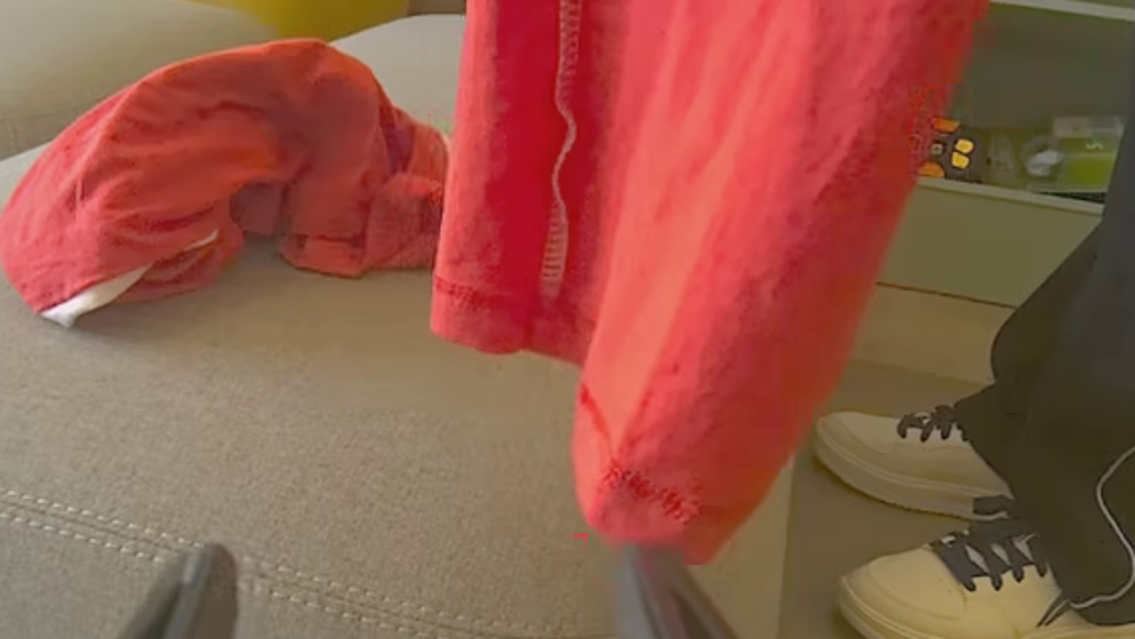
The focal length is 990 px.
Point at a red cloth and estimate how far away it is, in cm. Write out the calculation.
Position in the image: (261, 141)
Edge pixels: (205, 56), (228, 263)
Span in pixels = √((228 − 205)² + (263 − 56)²) = 208 px
Physical span ≈ 9.0 cm
Distance from the camera = focal length × physical span ÷ span in pixels = 990 × 9.0 ÷ 208 = 42.8 cm
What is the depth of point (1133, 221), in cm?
64.1
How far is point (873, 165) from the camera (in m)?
0.149
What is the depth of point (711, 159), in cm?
17.2
